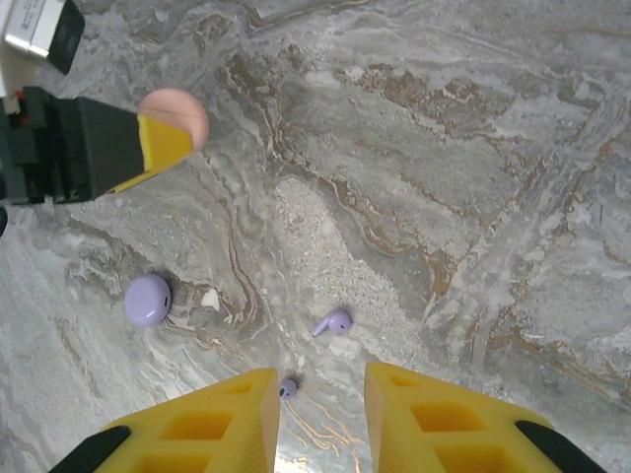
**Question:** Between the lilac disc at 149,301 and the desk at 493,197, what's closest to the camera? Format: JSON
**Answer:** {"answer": "desk"}

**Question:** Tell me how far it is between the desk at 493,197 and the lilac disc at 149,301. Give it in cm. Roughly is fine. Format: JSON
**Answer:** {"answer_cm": 30}

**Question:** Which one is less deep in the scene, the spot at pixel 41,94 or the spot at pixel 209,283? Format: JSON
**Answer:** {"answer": "spot at pixel 41,94"}

